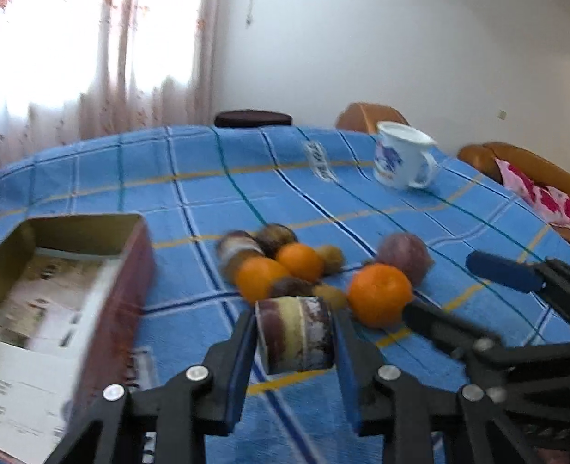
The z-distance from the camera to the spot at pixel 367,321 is 18.0 cm.
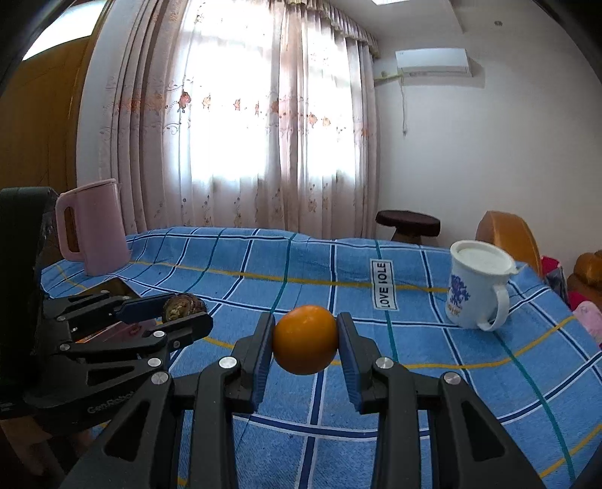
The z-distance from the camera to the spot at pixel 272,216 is 148.0 cm.
